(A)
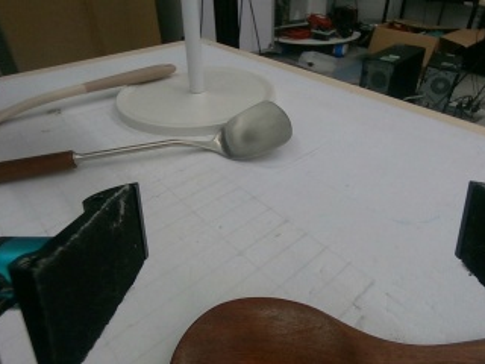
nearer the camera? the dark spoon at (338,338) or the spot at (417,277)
The dark spoon at (338,338).
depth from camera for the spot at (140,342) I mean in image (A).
Approx. 18.4 centimetres.
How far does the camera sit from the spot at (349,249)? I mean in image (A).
Approx. 22.9 centimetres.
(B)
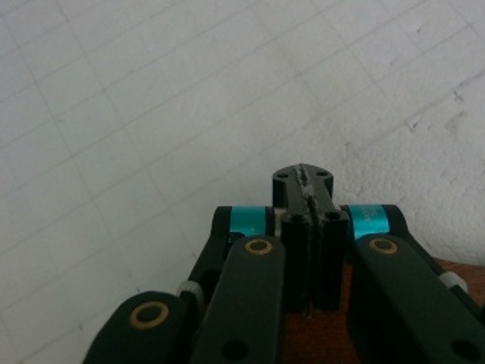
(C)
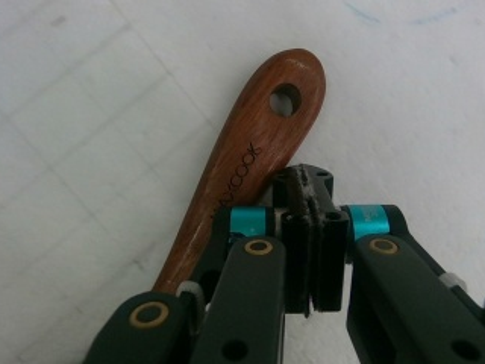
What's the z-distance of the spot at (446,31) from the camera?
Approx. 10.8 centimetres.
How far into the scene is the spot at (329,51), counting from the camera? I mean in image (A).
Approx. 276.4 centimetres.
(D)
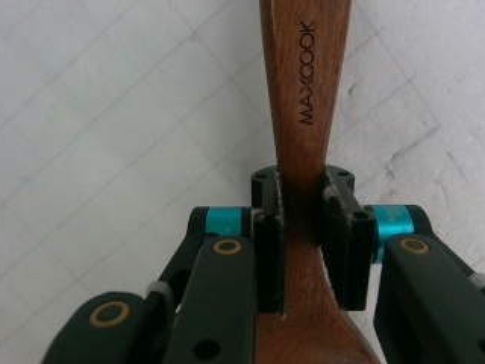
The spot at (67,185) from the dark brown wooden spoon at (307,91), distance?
Approx. 9.5 centimetres.
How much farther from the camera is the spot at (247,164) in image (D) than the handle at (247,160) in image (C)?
2.9 centimetres.
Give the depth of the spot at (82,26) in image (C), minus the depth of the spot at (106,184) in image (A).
-19.9 centimetres.
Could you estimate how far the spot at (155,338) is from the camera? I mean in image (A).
Approx. 18.5 centimetres.
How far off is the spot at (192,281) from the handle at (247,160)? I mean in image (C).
Approx. 3.7 centimetres.
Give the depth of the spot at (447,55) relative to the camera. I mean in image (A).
Approx. 160.7 centimetres.
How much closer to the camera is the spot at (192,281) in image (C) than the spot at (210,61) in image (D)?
4.6 centimetres.
